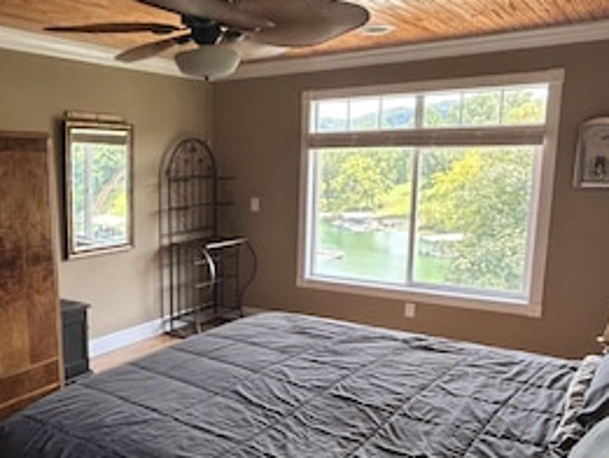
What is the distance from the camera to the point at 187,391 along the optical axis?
2180 mm

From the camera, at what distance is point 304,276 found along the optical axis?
5353 millimetres

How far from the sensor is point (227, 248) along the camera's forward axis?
18.6ft

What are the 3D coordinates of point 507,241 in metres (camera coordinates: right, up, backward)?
(1.37, -0.12, -4.69)

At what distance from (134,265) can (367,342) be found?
264cm

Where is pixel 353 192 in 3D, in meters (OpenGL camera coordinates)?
(0.34, 0.27, -5.22)

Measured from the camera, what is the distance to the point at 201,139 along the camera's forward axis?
5565 mm

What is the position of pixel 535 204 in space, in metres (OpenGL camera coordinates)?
(1.49, 0.14, -4.53)

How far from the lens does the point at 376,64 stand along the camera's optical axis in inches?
194

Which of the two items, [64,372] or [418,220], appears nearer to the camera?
[64,372]

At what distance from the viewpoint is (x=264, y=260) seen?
5522 mm

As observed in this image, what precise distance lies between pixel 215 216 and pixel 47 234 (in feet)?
7.81

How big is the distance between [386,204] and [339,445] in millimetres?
3374

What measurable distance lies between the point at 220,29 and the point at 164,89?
2.78 meters

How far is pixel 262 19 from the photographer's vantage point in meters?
2.25

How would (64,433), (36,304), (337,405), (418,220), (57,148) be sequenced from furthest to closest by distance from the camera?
(418,220)
(57,148)
(36,304)
(337,405)
(64,433)

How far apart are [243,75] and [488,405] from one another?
12.8 feet

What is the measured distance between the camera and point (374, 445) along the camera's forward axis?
187cm

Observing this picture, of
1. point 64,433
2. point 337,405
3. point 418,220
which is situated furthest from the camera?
point 418,220

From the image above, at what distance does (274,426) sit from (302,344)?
2.96ft

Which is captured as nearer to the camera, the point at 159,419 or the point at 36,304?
the point at 159,419

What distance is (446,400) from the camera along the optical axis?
88.3 inches

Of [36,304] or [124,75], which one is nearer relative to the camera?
[36,304]
